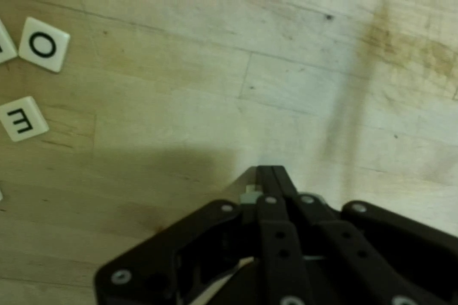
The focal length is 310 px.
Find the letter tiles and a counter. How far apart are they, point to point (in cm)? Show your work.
Letter tiles: at (22, 118), depth ≈ 15.4 cm
Counter: at (175, 98), depth ≈ 15.8 cm
Difference across the image ≈ 7.5 cm
Depth difference = 15.8 − 15.4 = 0.4 cm
Straight-line distance = √(difference across the image² + depth difference²) = √(7.5² + 0.4²) = 7.5 cm
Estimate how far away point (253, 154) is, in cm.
17.1
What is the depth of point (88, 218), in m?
0.181
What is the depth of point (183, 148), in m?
0.168
